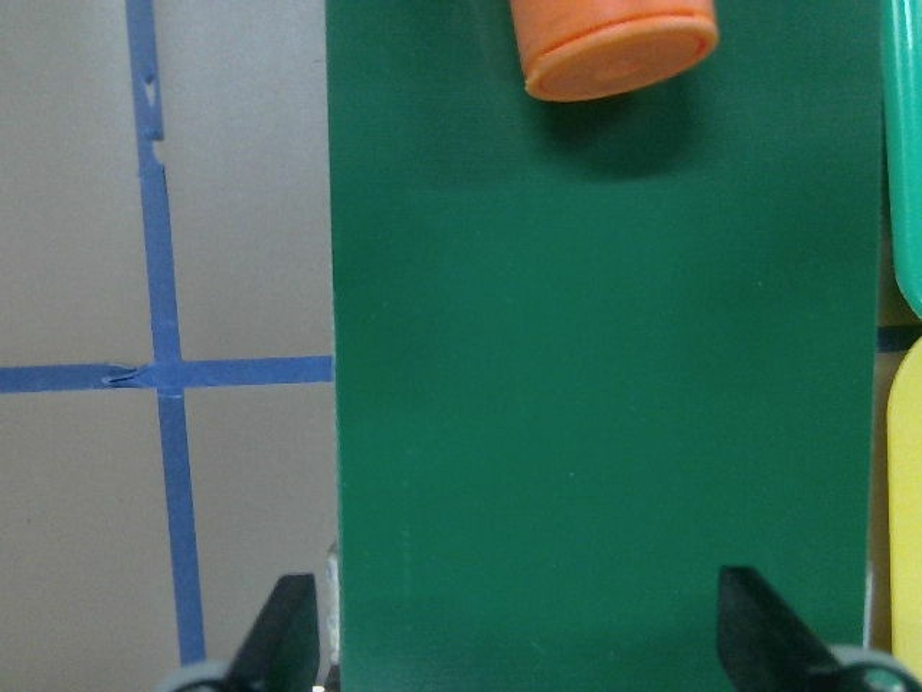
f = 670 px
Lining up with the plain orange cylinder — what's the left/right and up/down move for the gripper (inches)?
right 0.6; up 4.9
